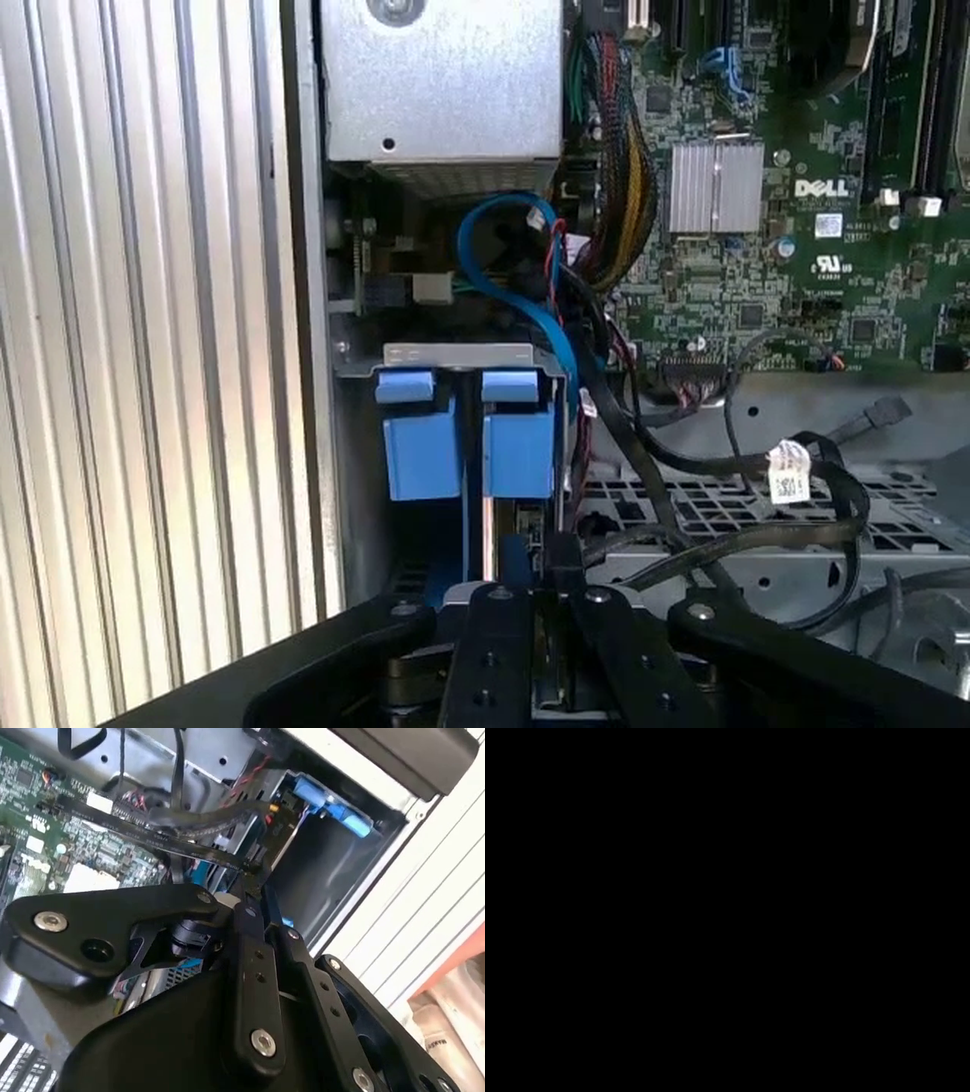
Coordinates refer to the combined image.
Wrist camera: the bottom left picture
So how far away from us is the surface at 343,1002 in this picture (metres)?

That's 0.106 metres.

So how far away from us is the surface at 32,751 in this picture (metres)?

That's 0.256 metres.

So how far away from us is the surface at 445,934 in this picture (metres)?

That's 0.403 metres.

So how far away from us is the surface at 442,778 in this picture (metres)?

That's 0.147 metres.

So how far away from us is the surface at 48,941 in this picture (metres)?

That's 0.064 metres.

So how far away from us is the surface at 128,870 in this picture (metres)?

That's 0.302 metres.

